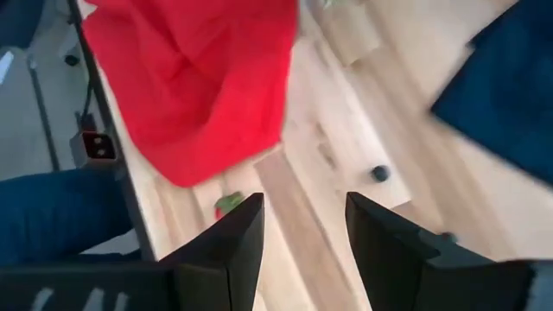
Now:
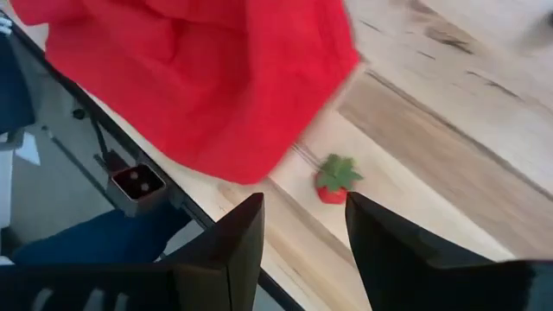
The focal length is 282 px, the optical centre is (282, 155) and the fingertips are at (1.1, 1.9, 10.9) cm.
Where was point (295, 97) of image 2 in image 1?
[230, 145]
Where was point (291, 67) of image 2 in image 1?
[235, 127]
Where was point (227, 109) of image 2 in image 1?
[189, 129]
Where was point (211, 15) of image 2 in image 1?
[208, 69]
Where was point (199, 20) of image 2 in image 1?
[199, 67]
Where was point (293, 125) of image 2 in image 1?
[222, 161]
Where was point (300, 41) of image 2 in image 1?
[247, 114]
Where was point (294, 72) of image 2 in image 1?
[236, 130]
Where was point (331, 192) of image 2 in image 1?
[222, 213]
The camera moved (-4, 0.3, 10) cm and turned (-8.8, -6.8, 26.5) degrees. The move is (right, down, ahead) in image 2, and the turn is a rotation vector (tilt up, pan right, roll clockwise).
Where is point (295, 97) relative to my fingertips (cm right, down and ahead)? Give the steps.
In image 1: (230, 145)
Lens distortion: small
Corrected for the turn = (230, 145) rotated by (8.8, 6.8, -26.5) degrees = (254, 120)
Parallax in x = 254 - 295 = -41 px
Pixels from centre = 254 - 282 = -28 px
Depth = (focal length * move right - pixels from centre * move ahead) / parallax = (282 * (-4) - (-28) * 10) / (-41) = (-1128 - (-280)) / (-41) = -848 / (-41) = 20.7 cm
Right of the camera = (x - centre x) * depth / focal length = (295 - 282) * 20.7 / 282 = 1.0 cm
Down from the camera = (y - centre y) * depth / focal length = (97 - 155) * 20.7 / 282 = -4.3 cm
Offset = (right, down, depth) - fingertips = (1.0, -4.3, 20.7) - (1.1, 1.9, 10.9) = (-0.1, -6.2, 9.8) cm
If I closed now, would that point be between the fingertips? no
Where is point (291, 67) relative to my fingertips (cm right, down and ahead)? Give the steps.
In image 1: (235, 127)
Lens distortion: small
Corrected for the turn = (235, 127) rotated by (8.8, 6.8, -26.5) degrees = (250, 101)
Parallax in x = 250 - 291 = -41 px
Pixels from centre = 250 - 282 = -32 px
Depth = (focal length * move right - pixels from centre * move ahead) / parallax = (282 * (-4) - (-32) * 10) / (-41) = (-1128 - (-320)) / (-41) = -808 / (-41) = 19.7 cm
Right of the camera = (x - centre x) * depth / focal length = (291 - 282) * 19.7 / 282 = 0.6 cm
Down from the camera = (y - centre y) * depth / focal length = (67 - 155) * 19.7 / 282 = -6.1 cm
Offset = (right, down, depth) - fingertips = (0.6, -6.1, 19.7) - (1.1, 1.9, 10.9) = (-0.5, -8.0, 8.8) cm
If I closed now, would that point be between the fingertips? no
